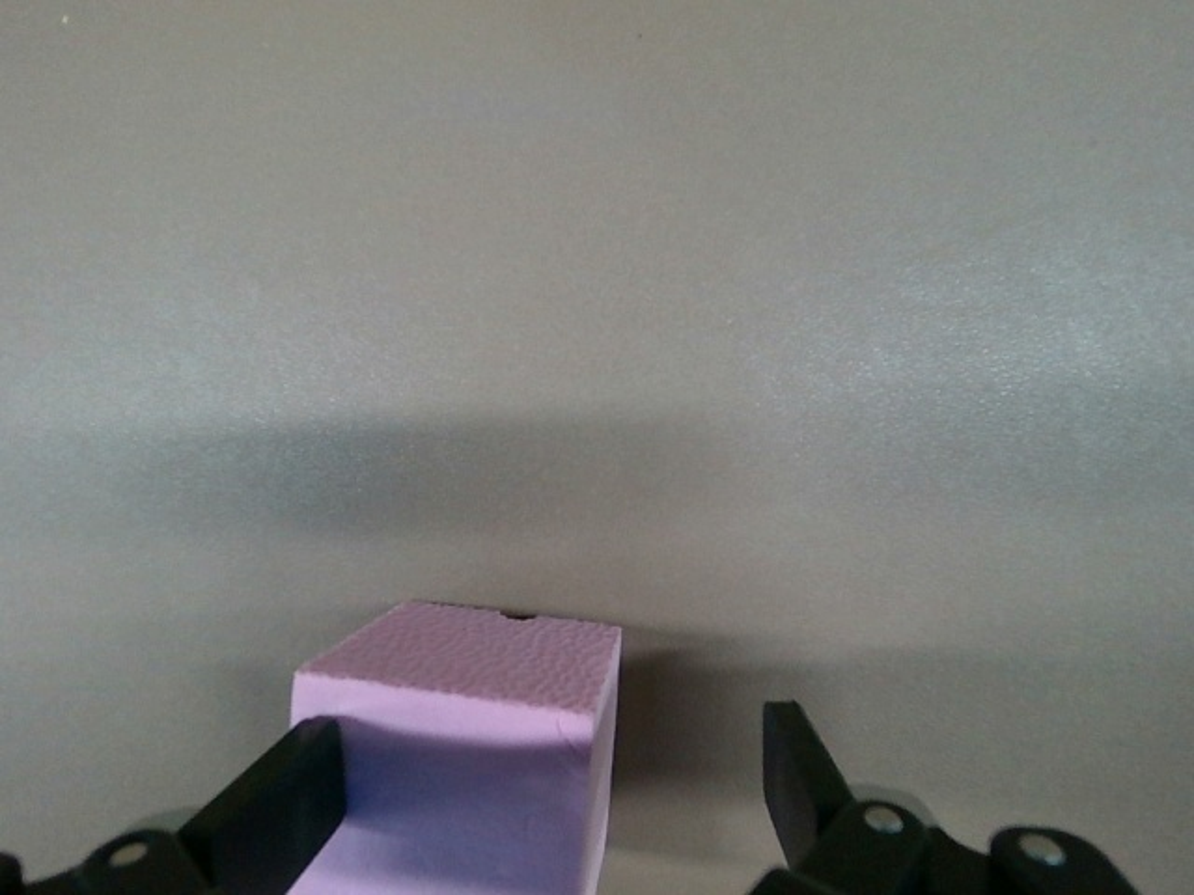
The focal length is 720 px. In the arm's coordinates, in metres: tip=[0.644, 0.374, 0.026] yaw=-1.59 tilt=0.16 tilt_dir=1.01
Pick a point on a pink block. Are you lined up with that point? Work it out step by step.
Pink block: at (467, 746)
Where the gripper would land: (553, 713)
Gap right in the picture ≈ -0.010 m
Gap up in the picture ≈ 0.007 m, ignoring height (the point only appears below the landing spot because of the viewpoint)
Picture right, in the arm's axes = (cos(yaw), sin(yaw)) = (cos(-1.59), sin(-1.59)) = (-0.019, -1.000)
Picture up, in the arm's axes = (-sin(yaw), cos(yaw)) = (1.000, -0.019)
Move = gap right × picture right + gap up × picture up = -0.010 × (-0.019, -1.000) + 0.007 × (1.000, -0.019) = (0.007, 0.010) m
New position = tip + move = (0.644, 0.374) + (0.007, 0.010) = (0.651, 0.384) m
Length of the move = √(0.007² + 0.010²) = 0.012 m
Lined up (within 0.02 m)? 0.012 < 0.02, so yes
